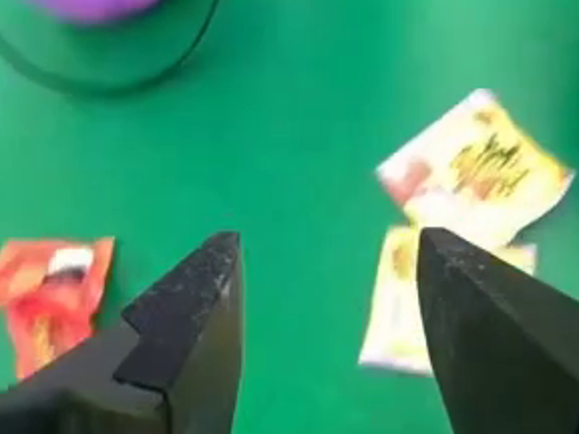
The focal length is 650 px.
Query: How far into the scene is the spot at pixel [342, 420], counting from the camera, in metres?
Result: 0.353 metres.
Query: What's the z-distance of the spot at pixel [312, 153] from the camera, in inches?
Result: 15.8 inches.
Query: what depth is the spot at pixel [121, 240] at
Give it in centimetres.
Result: 41.2 centimetres.
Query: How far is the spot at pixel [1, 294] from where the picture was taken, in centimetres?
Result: 38.4 centimetres.
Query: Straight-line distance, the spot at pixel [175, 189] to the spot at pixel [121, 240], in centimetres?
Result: 4.7 centimetres.
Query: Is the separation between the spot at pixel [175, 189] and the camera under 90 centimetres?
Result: Yes.
